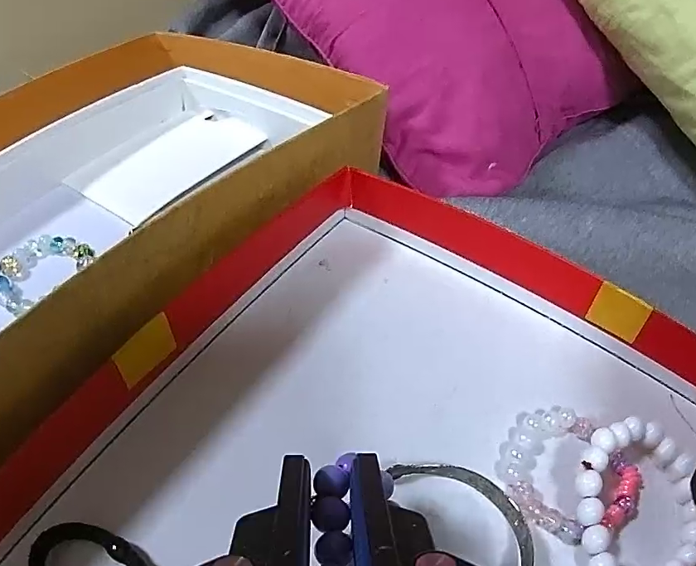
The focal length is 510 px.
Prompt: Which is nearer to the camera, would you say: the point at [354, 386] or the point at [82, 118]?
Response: The point at [354, 386].

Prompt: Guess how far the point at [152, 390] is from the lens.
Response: ~17.3 centimeters.

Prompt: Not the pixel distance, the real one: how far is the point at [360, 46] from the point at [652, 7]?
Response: ~21.9 centimeters.

